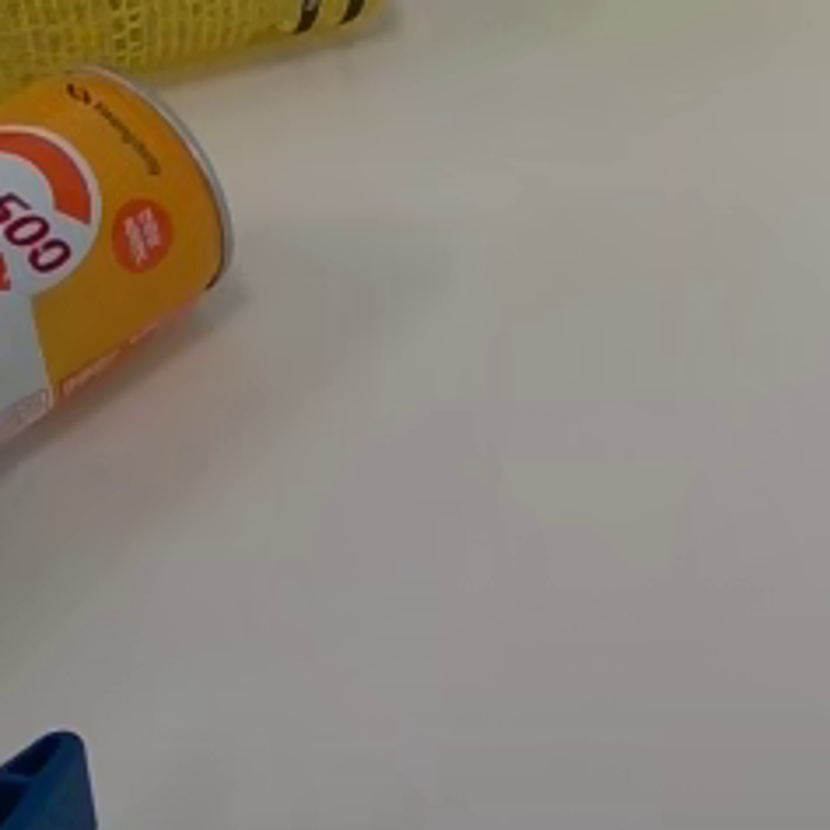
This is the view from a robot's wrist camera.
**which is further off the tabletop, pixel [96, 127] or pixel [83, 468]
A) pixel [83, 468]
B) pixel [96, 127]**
B) pixel [96, 127]

